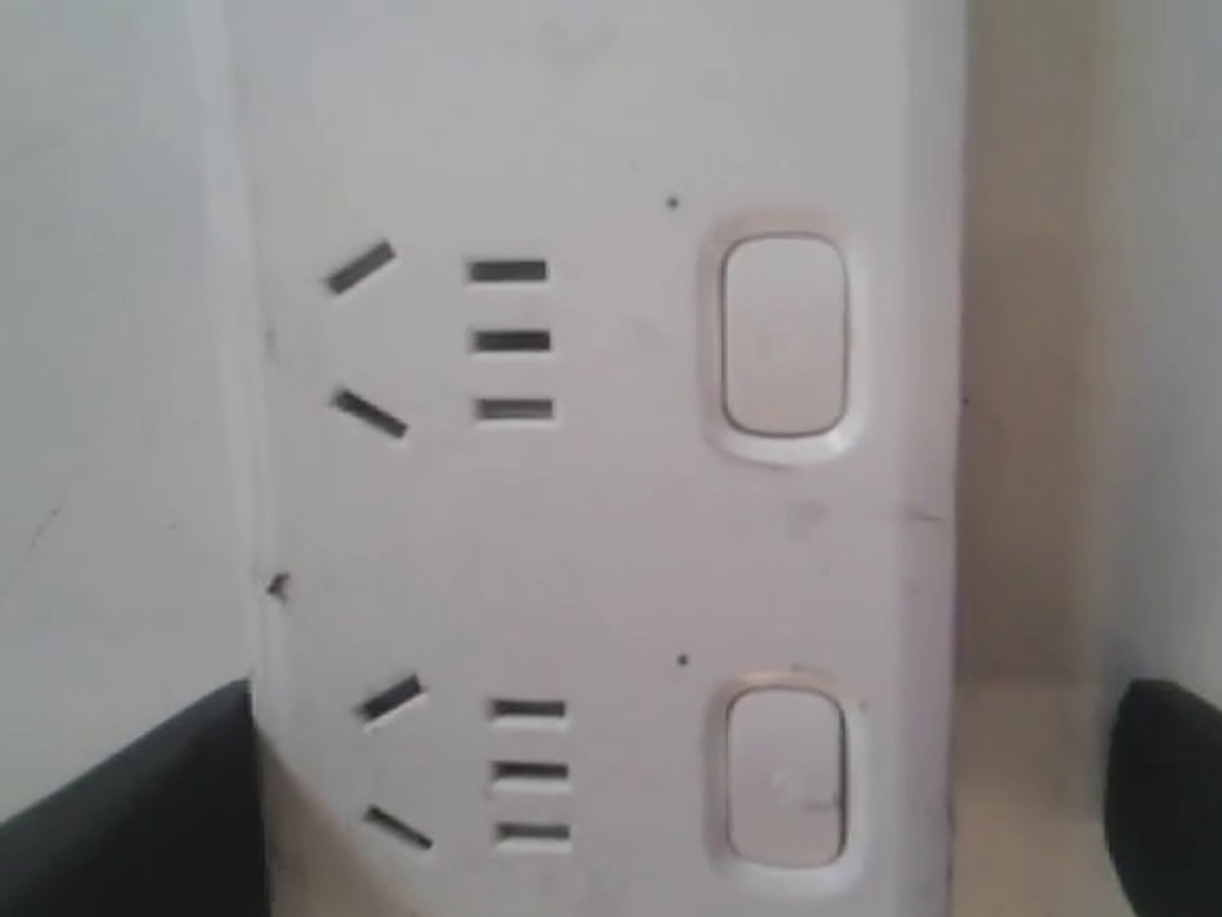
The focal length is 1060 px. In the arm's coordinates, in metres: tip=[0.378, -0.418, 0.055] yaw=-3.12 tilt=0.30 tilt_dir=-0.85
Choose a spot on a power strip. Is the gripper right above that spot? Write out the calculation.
Power strip: pixel (586, 545)
Going straight down, the gripper lands at: (704, 756)
Offset right in the picture: about -0.006 m
Offset up in the picture: about 0.028 m
Picture right, in the arm's axes = (cos(yaw), sin(yaw)) = (cos(-3.12), sin(-3.12)) = (-1.000, -0.022)
Picture up, in the arm's axes = (-sin(yaw), cos(yaw)) = (0.022, -1.000)
Move = offset right * picture right + offset up * picture up = -0.006 * (-1.000, -0.022) + 0.028 * (0.022, -1.000) = (0.007, -0.028) m
New position = tip + move = (0.378, -0.418) + (0.007, -0.028) = (0.385, -0.446) m
Distance to move = sqrt(0.007^2 + (-0.028)^2) = 0.029 m
Lined up (within 0.02 m)? 0.029 >= 0.02, so no
